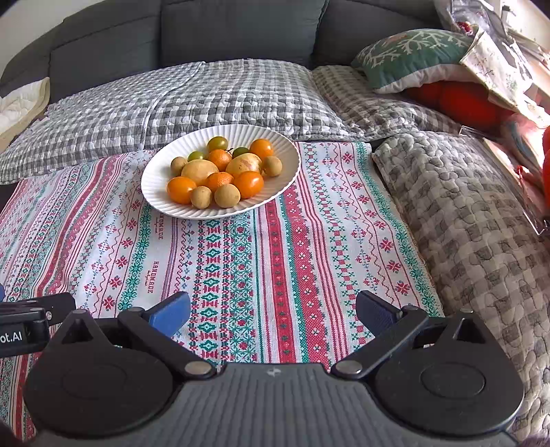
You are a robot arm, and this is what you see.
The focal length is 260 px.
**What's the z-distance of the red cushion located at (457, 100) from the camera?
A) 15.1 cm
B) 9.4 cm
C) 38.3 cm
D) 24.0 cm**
C

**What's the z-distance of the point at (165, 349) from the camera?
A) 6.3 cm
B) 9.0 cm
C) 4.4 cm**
A

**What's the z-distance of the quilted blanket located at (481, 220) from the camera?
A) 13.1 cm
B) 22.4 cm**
B

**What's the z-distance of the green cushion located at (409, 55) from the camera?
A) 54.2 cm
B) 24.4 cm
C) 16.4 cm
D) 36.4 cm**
D

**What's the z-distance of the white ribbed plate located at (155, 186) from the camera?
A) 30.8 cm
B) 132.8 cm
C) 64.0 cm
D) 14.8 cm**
A

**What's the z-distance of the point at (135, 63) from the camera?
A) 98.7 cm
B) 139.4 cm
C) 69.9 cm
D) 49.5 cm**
C

